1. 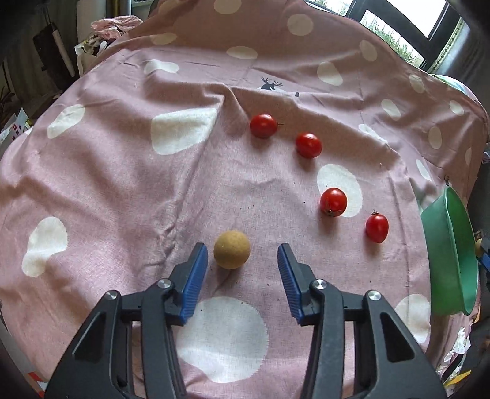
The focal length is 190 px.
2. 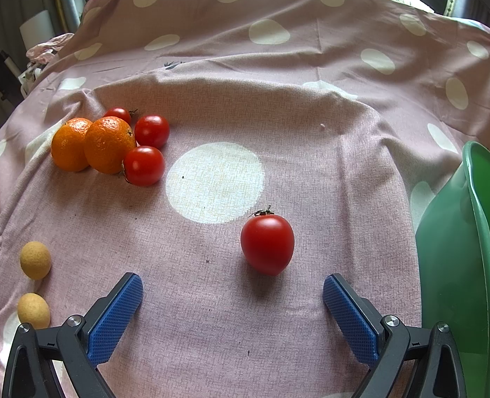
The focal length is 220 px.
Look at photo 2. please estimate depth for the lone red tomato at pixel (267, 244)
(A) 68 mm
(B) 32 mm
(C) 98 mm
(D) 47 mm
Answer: (C)
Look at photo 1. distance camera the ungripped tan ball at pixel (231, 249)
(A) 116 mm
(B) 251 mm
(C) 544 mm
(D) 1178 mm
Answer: (A)
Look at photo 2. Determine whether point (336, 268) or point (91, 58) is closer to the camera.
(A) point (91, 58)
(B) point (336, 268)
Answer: (B)
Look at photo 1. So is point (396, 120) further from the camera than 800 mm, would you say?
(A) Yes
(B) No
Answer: (B)
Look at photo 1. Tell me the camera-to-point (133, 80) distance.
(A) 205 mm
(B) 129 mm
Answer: (A)
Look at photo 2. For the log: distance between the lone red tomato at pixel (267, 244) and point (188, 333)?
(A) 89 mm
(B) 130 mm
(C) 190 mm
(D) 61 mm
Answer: (D)
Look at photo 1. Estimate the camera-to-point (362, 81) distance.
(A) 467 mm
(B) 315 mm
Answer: (B)
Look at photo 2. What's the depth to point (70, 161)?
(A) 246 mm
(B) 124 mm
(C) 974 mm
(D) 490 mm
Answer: (B)
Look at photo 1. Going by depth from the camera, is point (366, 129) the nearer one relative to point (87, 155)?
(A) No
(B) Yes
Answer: (A)
